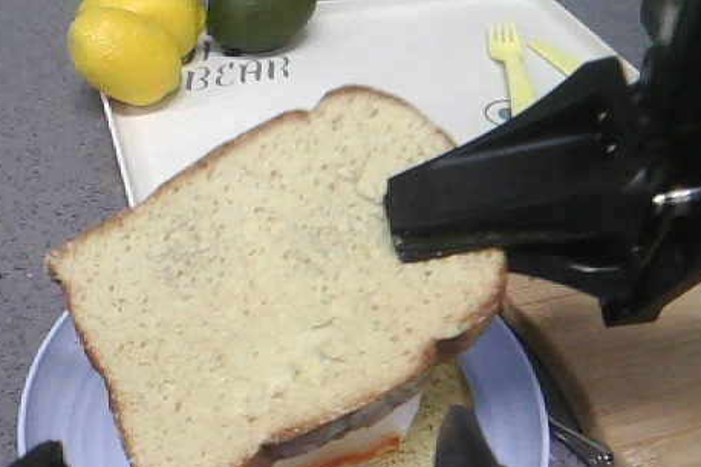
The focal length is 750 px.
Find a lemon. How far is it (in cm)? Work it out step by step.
Pixel: (123, 52)
Edges: (69, 28), (180, 83)
Apparent size = sqrt((180 - 69)^2 + (83 - 28)^2) = 124 px
Physical size ≈ 7.9 cm
Depth = focal length * physical size / apparent size = 750 * 7.9 / 124 = 47.8 cm
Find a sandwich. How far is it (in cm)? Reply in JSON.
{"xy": [256, 323], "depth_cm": 24.0}
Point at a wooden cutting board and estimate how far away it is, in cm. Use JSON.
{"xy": [666, 389], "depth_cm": 34.8}
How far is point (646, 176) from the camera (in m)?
0.202
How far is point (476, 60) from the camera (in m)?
0.573
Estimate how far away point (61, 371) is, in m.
0.342
